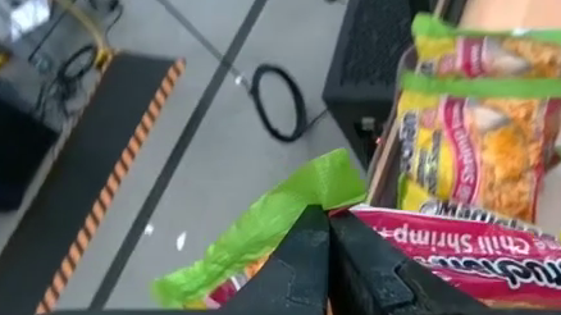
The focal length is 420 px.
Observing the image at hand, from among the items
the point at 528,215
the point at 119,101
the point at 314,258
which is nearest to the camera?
the point at 314,258

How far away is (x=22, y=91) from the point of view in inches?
90.34

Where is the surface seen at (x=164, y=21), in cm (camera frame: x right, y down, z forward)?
(-61.5, -72.6, 221.6)

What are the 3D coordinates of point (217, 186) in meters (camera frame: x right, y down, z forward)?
(-0.237, 0.109, 1.571)

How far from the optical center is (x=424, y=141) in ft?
1.063

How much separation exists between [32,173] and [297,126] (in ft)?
4.692

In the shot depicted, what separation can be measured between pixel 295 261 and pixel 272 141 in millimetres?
1484

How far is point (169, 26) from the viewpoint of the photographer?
218.1cm

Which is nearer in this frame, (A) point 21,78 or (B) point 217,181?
(B) point 217,181

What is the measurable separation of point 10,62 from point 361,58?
2568mm

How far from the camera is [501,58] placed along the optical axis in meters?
0.286

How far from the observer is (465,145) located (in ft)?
1.007

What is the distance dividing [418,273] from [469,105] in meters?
0.272

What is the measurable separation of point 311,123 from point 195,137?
52.1 centimetres

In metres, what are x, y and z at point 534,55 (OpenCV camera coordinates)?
(0.172, -0.069, 0.274)

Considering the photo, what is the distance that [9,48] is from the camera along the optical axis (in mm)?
2611

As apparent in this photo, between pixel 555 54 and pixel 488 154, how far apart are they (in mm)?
79

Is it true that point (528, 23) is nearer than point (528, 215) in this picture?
No

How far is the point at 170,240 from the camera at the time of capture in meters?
1.555

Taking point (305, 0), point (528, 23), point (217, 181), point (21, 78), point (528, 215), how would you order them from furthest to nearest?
point (21, 78)
point (305, 0)
point (217, 181)
point (528, 23)
point (528, 215)

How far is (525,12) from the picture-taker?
1.393 ft

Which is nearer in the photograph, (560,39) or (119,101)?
(560,39)

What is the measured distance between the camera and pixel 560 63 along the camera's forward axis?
26.8 cm
